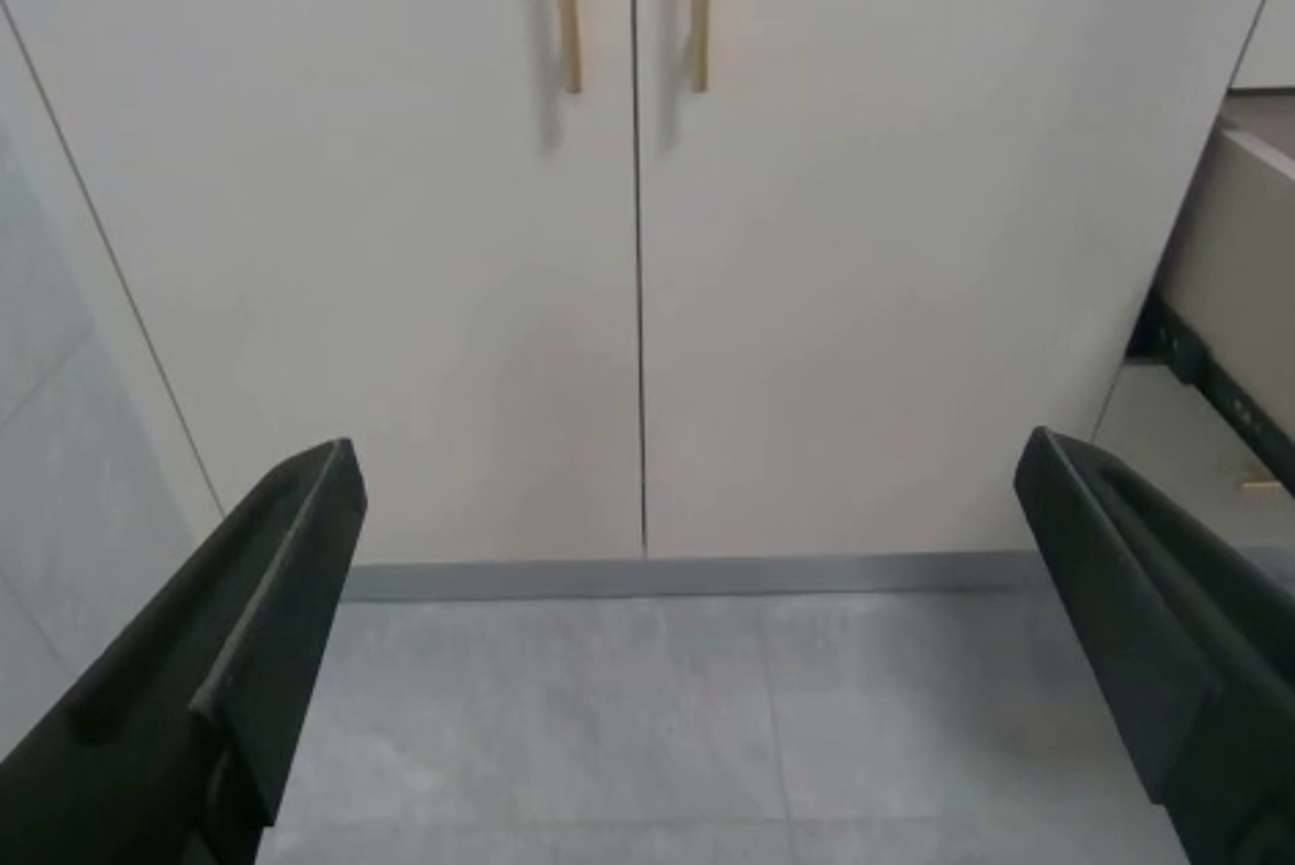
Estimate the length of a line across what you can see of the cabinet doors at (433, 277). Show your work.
Physical size ~ 39.2 cm
Edge pixels: (128, 282), (636, 274)
Size in the image = sqrt((636 - 128)**2 + (282 - 274)**2) = 508 px
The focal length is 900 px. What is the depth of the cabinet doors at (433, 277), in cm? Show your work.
Distance from the camera = focal length * physical size / size in the image = 900 * 39.2 / 508 = 69.4 cm
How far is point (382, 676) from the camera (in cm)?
94.3
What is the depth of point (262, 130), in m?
0.61
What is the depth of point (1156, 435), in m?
0.82
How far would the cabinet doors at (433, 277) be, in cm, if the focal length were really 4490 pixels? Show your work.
Distance from the camera = focal length * physical size / size in the image = 4490 * 39.2 / 508 = 346.5 cm
